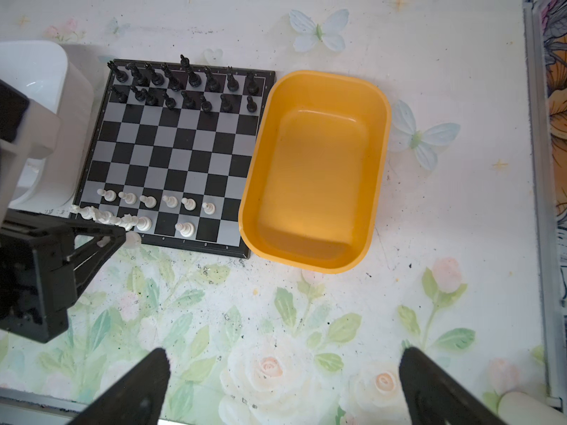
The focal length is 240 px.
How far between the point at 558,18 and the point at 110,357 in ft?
2.923

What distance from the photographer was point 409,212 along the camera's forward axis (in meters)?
0.349

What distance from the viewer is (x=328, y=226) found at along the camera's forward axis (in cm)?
34.8

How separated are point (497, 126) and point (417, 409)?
0.447m

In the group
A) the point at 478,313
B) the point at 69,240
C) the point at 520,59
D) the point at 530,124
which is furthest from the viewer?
the point at 520,59

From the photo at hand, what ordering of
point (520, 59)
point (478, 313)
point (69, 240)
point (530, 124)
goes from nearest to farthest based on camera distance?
point (69, 240) < point (478, 313) < point (530, 124) < point (520, 59)

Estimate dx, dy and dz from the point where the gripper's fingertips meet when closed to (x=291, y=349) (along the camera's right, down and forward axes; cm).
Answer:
(1.1, 12.0, 22.6)

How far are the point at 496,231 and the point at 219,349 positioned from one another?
16.54 inches

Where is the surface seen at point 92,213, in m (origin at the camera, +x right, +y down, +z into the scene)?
(-0.282, 0.001, 0.355)

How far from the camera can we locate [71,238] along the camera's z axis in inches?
6.24

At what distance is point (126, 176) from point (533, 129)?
62.4cm

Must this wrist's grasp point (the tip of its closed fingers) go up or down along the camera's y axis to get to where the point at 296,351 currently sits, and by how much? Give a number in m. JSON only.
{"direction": "down", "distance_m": 0.123}

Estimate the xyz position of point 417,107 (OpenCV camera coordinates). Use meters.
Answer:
(0.213, -0.156, 0.386)

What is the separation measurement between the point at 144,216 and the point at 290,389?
30.8cm

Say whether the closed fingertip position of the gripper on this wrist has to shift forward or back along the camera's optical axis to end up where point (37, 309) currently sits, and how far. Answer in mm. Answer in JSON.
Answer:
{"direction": "forward", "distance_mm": 52}

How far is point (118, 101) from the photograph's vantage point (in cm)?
40.4

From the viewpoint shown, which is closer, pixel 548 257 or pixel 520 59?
pixel 548 257

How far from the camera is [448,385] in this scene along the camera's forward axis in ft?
0.218

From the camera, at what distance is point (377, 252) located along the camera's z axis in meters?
0.339

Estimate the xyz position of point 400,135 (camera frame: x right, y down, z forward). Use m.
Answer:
(0.182, -0.111, 0.377)

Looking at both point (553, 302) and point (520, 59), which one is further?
point (520, 59)

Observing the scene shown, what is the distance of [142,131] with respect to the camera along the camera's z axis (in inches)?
15.28

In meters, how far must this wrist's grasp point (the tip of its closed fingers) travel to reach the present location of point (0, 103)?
0.199

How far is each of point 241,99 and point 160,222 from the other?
218mm

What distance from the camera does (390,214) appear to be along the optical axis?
0.350 metres

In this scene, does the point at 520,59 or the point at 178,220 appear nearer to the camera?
the point at 178,220

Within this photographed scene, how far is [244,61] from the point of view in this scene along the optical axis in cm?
42.5
